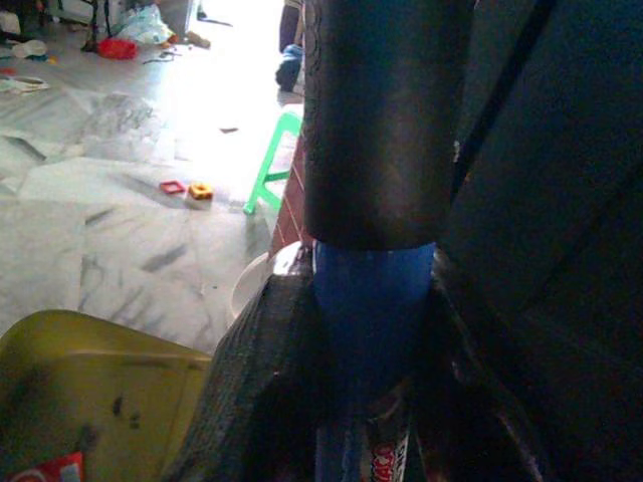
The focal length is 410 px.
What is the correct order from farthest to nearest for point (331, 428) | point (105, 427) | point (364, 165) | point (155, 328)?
point (155, 328) > point (105, 427) > point (331, 428) > point (364, 165)

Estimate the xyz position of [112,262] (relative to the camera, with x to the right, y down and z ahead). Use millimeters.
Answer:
(-548, 68, 1044)

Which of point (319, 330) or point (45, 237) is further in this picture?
point (45, 237)

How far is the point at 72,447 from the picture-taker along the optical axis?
0.482 metres

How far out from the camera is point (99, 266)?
3.365ft

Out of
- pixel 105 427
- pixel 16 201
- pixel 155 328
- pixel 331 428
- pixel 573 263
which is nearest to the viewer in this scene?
pixel 331 428

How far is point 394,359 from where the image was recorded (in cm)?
7.3

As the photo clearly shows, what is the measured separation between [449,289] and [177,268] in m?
1.091

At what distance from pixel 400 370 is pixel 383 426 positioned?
15mm

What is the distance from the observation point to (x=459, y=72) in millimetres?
60

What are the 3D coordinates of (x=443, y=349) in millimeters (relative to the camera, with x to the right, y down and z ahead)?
(19, 18, 65)

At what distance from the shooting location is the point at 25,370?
18.95 inches

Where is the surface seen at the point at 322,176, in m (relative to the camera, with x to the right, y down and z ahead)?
(0.000, -0.009, 0.063)

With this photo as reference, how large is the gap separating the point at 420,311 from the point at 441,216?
1.8 cm

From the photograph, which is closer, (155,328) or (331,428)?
(331,428)

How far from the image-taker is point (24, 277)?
94.9cm

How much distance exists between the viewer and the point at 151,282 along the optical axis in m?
1.021

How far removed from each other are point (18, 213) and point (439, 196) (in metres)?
1.351

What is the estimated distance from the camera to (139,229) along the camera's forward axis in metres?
1.166

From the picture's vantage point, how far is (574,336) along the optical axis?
0.374 metres

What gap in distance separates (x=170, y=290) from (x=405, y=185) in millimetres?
1043

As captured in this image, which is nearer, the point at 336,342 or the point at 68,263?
the point at 336,342
